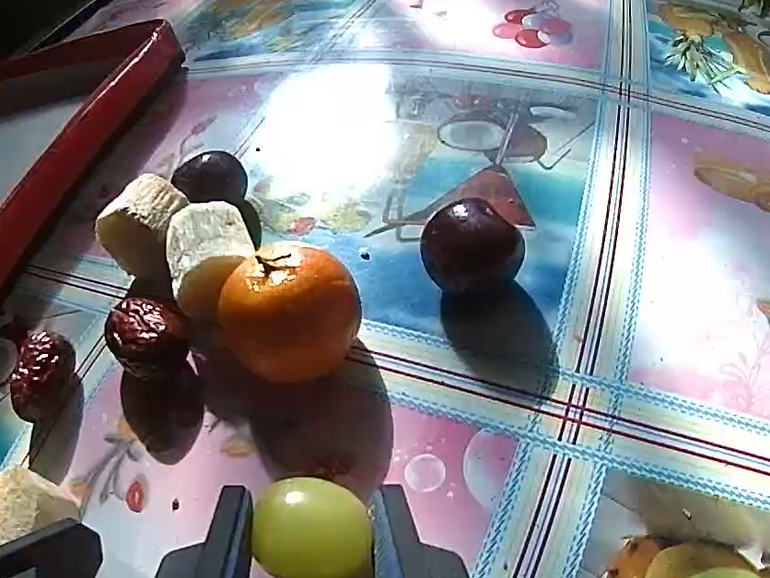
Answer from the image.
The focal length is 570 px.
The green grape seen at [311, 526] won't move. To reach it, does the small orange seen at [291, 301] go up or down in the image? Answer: Down
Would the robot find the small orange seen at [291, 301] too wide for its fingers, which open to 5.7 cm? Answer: No
